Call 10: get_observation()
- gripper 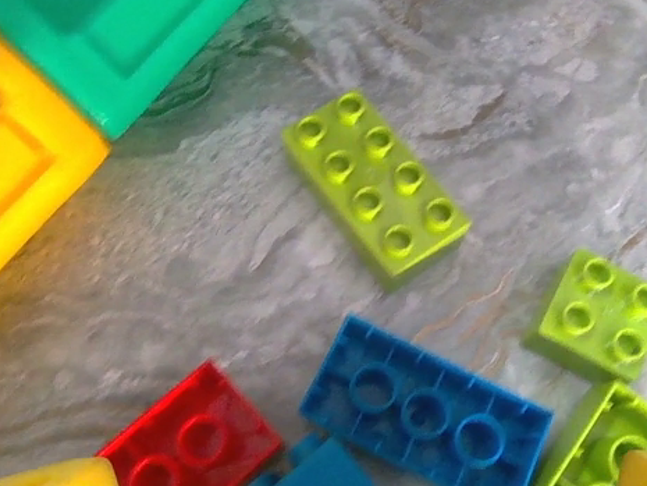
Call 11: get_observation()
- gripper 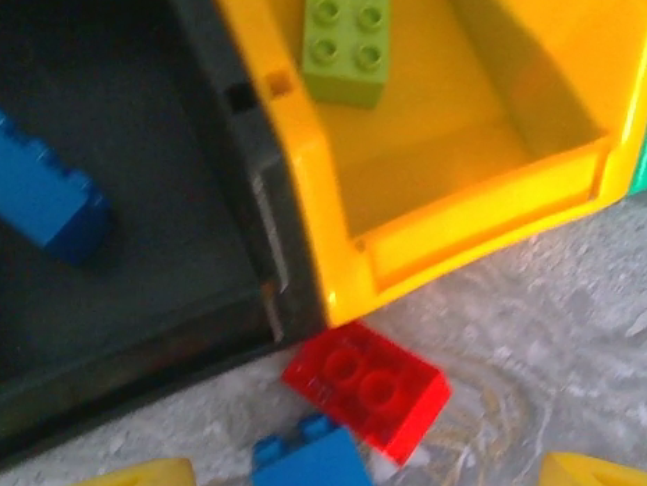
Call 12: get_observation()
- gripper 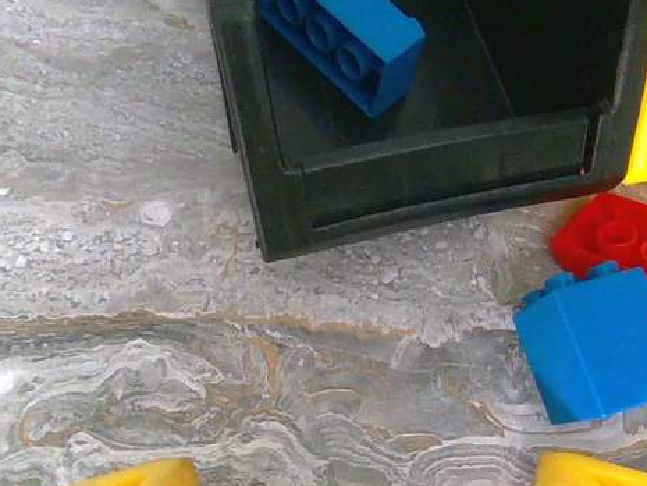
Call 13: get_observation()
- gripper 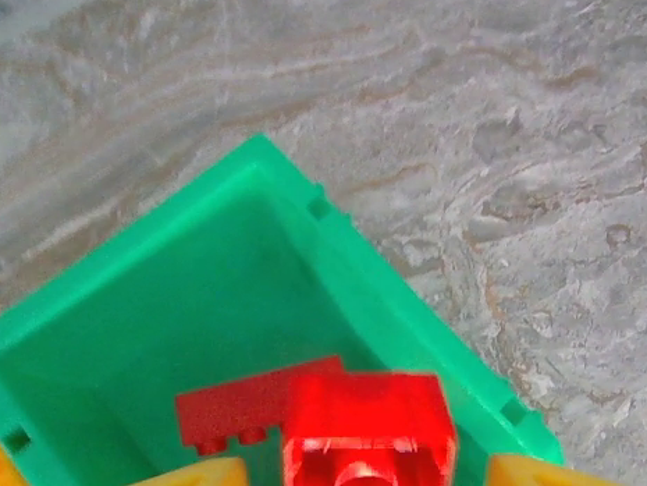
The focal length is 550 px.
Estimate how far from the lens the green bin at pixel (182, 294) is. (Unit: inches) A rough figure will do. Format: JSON {"value_in": 9}
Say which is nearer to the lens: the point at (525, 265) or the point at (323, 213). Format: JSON {"value": "point at (323, 213)"}
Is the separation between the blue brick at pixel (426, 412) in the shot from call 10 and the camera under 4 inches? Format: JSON {"value": false}
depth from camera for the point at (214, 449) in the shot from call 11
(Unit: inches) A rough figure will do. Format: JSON {"value_in": 7}
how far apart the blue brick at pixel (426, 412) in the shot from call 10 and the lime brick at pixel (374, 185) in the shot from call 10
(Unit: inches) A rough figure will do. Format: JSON {"value_in": 3}
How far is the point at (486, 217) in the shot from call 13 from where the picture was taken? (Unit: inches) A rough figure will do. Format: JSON {"value_in": 10}
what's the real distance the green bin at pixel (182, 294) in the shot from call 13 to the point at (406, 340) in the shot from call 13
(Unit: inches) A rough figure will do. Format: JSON {"value_in": 4}
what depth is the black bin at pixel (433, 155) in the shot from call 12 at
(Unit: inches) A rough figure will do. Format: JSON {"value_in": 6}
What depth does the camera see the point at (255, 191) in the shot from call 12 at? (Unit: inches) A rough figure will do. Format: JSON {"value_in": 6}
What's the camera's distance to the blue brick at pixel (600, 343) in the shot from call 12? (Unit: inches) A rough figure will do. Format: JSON {"value_in": 6}
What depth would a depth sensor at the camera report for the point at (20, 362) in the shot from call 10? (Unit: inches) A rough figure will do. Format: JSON {"value_in": 7}
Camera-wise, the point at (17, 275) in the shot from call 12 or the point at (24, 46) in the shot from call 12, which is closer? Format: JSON {"value": "point at (17, 275) in the shot from call 12"}
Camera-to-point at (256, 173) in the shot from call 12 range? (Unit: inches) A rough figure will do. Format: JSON {"value_in": 6}
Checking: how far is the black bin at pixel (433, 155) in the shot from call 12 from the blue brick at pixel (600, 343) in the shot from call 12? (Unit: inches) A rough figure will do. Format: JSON {"value_in": 3}
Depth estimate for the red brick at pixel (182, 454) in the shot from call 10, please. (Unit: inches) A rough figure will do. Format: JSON {"value_in": 6}
